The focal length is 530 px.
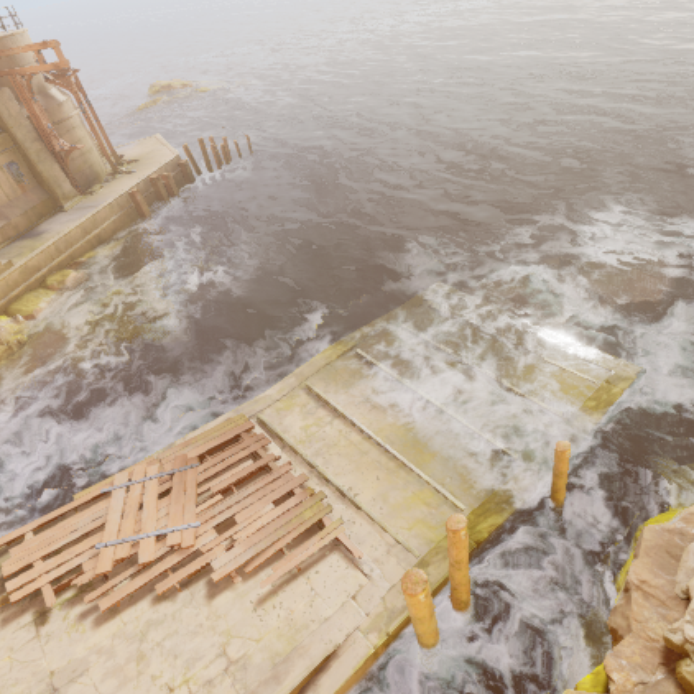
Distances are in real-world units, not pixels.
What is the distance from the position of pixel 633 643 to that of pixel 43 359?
18.8m

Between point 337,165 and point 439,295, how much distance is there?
1642 cm

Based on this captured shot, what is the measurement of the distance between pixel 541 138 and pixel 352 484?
915 inches

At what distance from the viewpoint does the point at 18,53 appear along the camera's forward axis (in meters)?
22.4

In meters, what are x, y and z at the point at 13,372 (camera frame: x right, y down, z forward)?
(-10.77, 0.73, 18.68)

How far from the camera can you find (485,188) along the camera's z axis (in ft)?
77.2

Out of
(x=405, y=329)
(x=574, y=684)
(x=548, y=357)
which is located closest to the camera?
(x=574, y=684)

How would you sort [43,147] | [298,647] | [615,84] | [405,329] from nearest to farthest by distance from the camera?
[298,647], [405,329], [43,147], [615,84]

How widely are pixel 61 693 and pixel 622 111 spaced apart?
32959 mm

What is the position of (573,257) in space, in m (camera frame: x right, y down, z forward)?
(7.89, -3.13, 17.34)

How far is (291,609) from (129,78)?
8062 centimetres

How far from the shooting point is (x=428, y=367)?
14.0 metres

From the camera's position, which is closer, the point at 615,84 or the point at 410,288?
the point at 410,288

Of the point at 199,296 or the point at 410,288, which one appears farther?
the point at 199,296

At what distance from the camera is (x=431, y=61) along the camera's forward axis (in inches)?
1820

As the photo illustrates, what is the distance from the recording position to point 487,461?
1124 cm

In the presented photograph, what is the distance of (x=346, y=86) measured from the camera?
1769 inches

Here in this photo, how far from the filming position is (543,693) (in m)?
8.55

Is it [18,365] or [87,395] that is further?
[18,365]

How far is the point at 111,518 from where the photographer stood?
11.3 m

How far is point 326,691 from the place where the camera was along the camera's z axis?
8.51 meters

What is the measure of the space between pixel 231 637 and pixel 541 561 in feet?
19.1

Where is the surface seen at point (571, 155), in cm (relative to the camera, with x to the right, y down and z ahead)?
(1115, -950, 2435)
